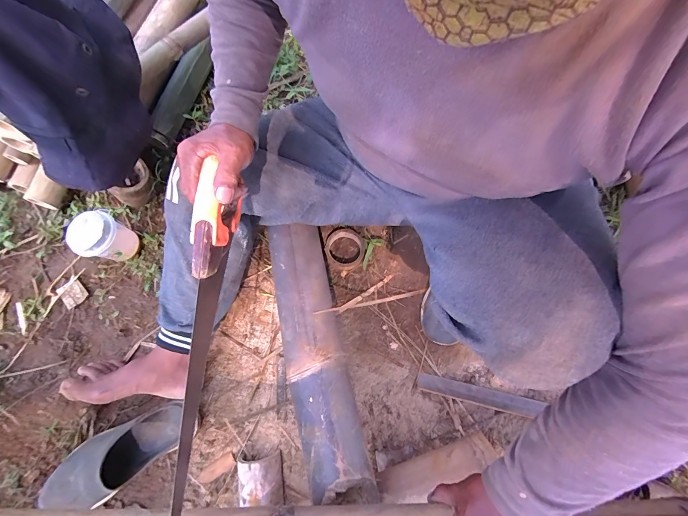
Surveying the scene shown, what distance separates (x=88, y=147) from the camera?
443mm

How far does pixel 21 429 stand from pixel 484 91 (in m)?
0.929

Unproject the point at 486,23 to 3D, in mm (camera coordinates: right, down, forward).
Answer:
(64, -105, 138)

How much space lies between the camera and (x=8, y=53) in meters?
0.355

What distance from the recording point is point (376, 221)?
535mm

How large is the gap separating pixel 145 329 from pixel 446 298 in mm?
613

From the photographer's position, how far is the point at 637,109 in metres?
0.153

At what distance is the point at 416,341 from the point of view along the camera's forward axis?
632mm

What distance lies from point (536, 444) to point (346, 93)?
40.1 cm

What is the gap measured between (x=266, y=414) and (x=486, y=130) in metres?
0.608

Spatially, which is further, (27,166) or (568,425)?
(27,166)

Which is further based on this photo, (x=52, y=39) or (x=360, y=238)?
(x=360, y=238)

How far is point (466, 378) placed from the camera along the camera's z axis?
24.39 inches

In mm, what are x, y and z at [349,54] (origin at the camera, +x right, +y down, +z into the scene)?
(4, -156, 236)

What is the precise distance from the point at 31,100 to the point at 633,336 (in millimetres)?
656

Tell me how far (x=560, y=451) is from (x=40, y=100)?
70.3 cm

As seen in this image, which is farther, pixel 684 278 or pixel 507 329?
pixel 507 329

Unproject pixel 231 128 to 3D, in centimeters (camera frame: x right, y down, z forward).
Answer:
(-13.3, -15.3, 36.5)

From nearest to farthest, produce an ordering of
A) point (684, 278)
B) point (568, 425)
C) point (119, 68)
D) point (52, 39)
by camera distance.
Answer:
1. point (684, 278)
2. point (568, 425)
3. point (52, 39)
4. point (119, 68)

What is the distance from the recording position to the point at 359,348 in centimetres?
63.7

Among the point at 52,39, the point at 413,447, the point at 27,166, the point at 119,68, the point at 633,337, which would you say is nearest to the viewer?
the point at 633,337

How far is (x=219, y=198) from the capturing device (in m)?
0.342

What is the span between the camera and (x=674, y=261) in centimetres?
18.5
